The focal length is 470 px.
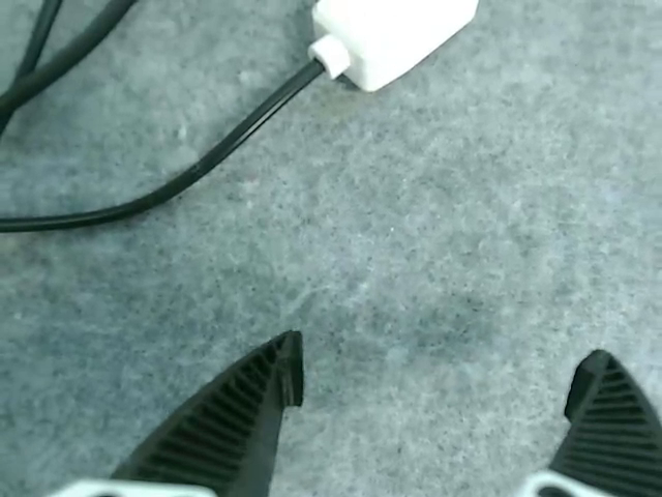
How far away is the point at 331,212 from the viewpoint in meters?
0.143

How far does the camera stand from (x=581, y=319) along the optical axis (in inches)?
5.57

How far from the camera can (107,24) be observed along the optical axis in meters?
0.148

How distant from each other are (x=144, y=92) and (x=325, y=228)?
0.070 meters

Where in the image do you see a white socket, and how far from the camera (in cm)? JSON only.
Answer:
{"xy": [398, 30], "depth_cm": 13.4}

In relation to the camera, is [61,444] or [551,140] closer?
[61,444]

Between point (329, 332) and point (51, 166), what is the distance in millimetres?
97

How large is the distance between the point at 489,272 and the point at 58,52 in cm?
15.0

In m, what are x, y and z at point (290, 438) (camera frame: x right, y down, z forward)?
(-0.015, 0.054, 0.134)

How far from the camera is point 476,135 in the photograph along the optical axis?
151 millimetres

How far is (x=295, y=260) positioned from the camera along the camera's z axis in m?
0.140

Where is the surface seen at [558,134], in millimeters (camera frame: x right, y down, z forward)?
(71, -38, 153)

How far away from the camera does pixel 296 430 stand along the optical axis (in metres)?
0.134

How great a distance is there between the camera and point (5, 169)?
5.47 inches

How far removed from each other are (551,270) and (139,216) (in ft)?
0.413

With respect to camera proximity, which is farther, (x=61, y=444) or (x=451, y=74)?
(x=451, y=74)

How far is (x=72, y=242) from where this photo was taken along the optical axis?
0.451ft
